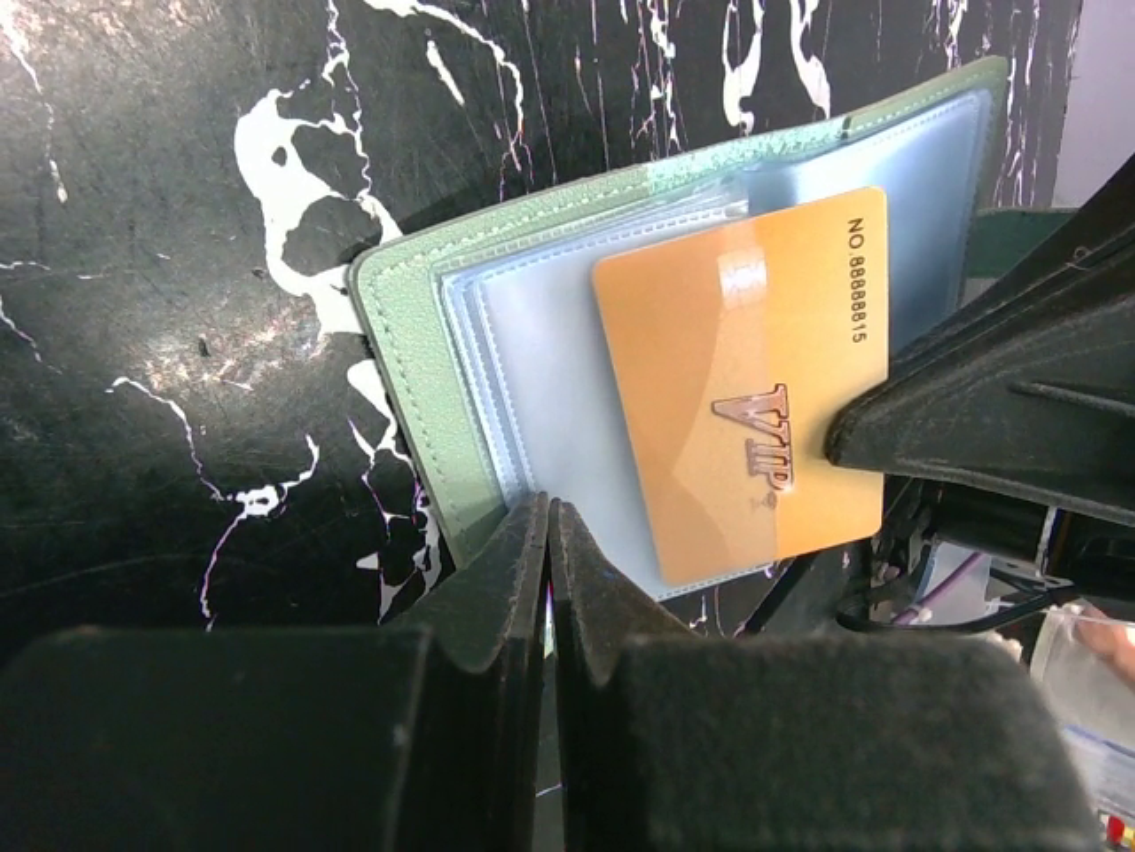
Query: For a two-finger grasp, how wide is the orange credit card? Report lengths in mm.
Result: 55 millimetres
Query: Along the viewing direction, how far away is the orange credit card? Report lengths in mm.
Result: 134 millimetres
